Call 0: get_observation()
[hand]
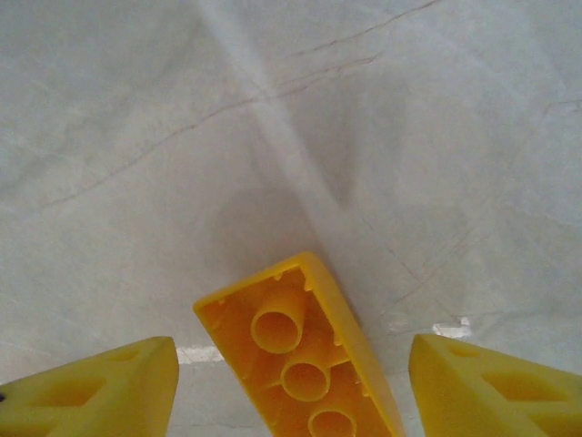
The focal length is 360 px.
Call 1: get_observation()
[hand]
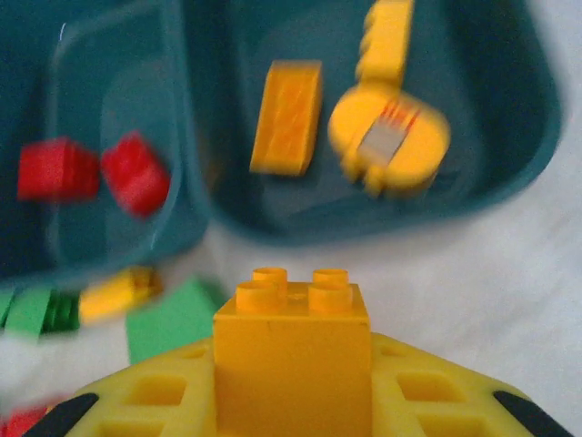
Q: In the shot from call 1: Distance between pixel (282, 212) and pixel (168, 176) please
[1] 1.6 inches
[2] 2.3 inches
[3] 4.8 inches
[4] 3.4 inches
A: [4] 3.4 inches
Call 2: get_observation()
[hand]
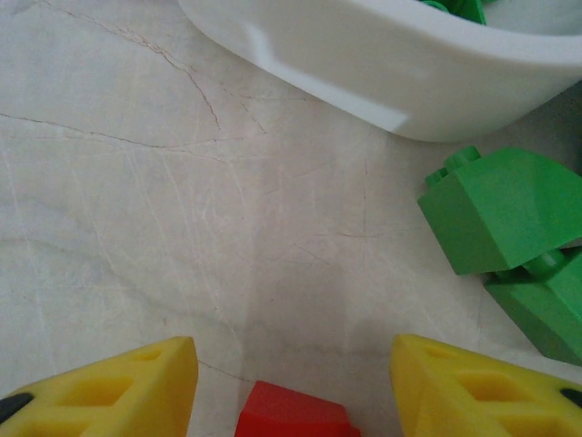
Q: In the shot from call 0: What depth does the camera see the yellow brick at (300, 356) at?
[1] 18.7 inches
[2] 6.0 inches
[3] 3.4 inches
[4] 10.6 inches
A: [3] 3.4 inches
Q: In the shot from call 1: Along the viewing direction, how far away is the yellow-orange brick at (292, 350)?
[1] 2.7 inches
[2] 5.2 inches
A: [1] 2.7 inches
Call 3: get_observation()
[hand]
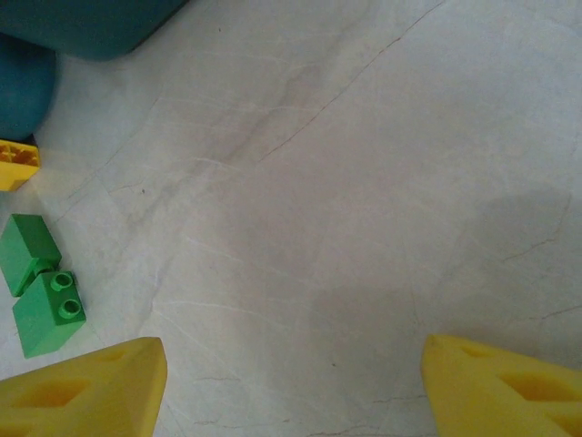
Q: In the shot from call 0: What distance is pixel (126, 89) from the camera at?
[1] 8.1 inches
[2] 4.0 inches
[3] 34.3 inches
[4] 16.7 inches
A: [2] 4.0 inches
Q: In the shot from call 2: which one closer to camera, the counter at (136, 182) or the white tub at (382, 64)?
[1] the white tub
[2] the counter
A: [1] the white tub
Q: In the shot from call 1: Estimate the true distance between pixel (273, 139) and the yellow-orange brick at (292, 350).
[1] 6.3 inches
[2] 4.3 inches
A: [1] 6.3 inches
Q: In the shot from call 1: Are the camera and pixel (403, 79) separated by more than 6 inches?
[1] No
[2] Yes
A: [2] Yes
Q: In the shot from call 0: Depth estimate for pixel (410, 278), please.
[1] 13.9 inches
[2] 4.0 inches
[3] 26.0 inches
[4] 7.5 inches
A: [2] 4.0 inches
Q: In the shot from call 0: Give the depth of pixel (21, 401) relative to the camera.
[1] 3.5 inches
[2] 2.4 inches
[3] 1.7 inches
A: [2] 2.4 inches
